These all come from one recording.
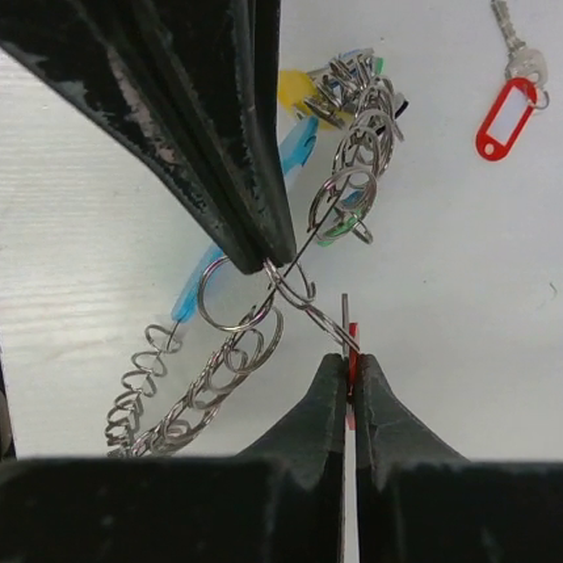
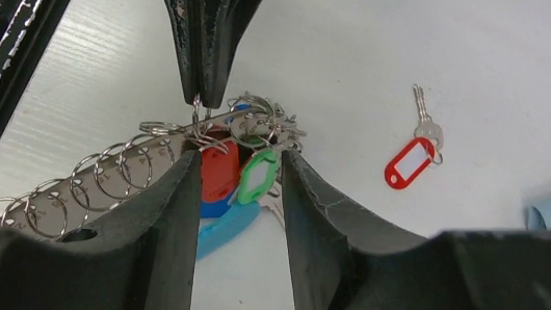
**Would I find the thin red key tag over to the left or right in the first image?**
right

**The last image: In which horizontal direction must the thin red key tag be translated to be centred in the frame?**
left

